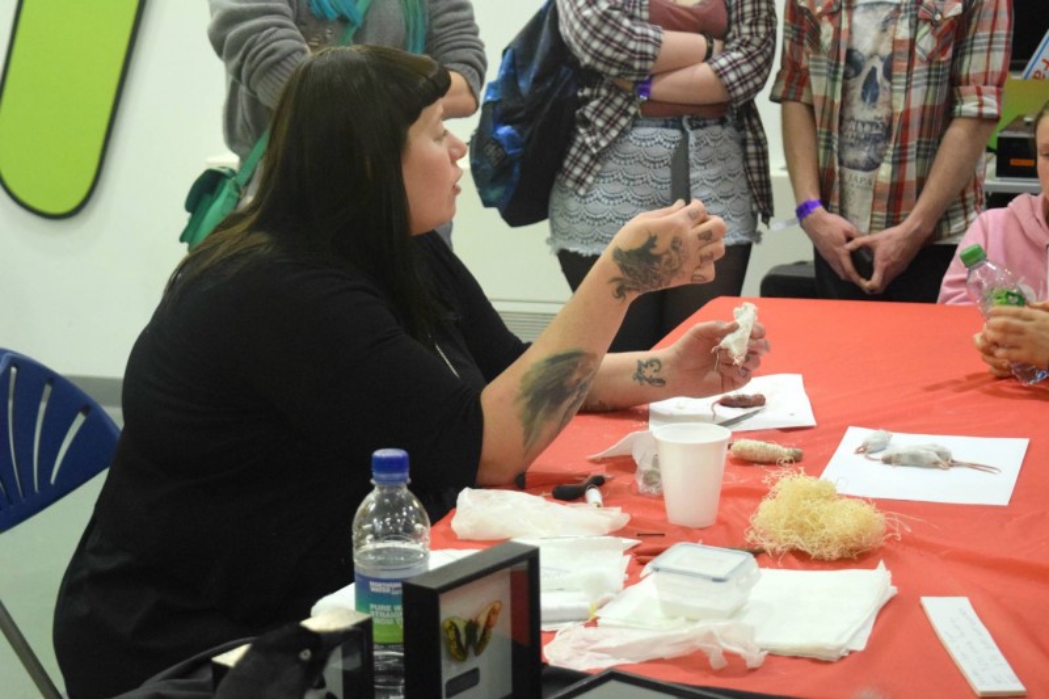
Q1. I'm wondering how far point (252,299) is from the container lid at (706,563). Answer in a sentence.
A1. It's about 1.9 ft.

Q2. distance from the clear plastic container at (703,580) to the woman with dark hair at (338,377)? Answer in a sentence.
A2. It comes to 1.6 ft.

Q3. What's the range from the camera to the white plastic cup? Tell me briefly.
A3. Estimated at 6.1 ft.

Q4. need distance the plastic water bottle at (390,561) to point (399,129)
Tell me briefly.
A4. Just about 2.0 ft.

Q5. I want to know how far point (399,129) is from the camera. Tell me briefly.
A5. Maybe 6.7 ft.

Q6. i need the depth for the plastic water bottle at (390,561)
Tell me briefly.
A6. Roughly 5.2 ft from the viewpoint.

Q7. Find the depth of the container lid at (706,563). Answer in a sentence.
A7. I'd say 5.3 ft.

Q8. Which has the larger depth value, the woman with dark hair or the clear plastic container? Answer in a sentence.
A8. My answer is the woman with dark hair.

